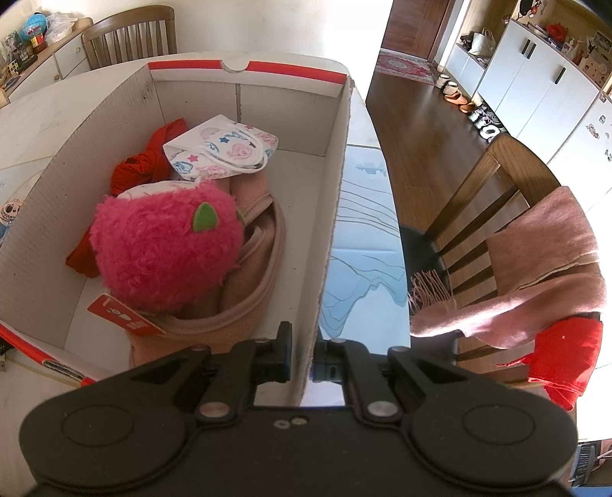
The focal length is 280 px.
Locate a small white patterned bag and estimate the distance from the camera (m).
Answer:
[222, 151], 0.213 m

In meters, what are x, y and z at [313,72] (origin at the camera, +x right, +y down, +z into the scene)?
(0.013, -0.184, 0.224)

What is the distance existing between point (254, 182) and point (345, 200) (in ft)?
0.351

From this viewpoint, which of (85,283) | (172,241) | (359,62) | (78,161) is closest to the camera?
(172,241)

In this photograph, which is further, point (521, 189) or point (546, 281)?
point (521, 189)

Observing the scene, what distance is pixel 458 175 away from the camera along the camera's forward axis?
4.596ft

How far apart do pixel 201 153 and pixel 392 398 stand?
0.698ft

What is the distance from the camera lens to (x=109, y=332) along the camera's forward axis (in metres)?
0.200

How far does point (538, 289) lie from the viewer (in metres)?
0.358

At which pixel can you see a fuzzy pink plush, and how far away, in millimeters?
(165,249), 141 millimeters

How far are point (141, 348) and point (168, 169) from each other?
0.542 feet

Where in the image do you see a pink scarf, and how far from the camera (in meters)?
(536, 267), 0.377 meters

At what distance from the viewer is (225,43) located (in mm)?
882

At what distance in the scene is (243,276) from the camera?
0.210 meters

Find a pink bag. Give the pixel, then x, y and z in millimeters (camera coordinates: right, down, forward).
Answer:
(244, 301), at (-38, 23, 198)

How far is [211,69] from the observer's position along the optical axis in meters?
0.228

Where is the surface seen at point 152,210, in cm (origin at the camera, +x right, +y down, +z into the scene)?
(-7.6, -3.0, 13.4)

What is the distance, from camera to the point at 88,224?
20.5cm

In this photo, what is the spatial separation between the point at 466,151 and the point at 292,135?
1.757 meters

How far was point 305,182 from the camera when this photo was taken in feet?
0.951

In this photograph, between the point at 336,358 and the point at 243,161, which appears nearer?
the point at 336,358
